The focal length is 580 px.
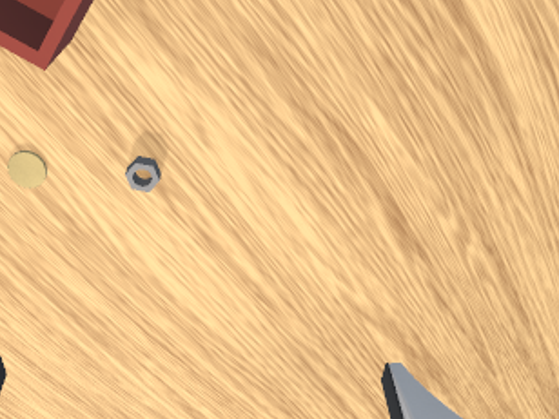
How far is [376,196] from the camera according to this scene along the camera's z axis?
25.7 centimetres

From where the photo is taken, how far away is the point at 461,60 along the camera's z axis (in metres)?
0.224

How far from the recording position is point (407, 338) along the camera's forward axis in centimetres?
30.7

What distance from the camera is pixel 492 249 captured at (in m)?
0.278

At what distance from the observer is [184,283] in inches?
10.91

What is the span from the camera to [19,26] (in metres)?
0.181

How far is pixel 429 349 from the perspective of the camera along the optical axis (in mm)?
313

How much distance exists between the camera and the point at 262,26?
0.213 meters
